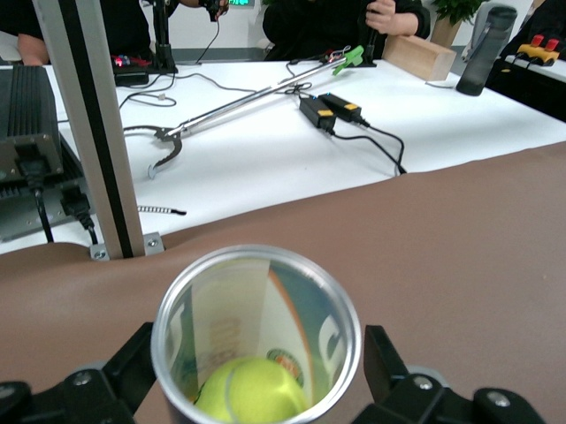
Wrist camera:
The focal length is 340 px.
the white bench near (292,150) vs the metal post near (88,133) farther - The white bench
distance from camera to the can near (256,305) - 17.4 centimeters
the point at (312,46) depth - 127.9 centimeters
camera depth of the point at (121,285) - 35.9 centimeters
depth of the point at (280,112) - 78.1 centimeters
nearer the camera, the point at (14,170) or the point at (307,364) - The point at (307,364)
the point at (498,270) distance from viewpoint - 45.5 centimeters
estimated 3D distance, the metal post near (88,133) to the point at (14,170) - 17.9 centimeters
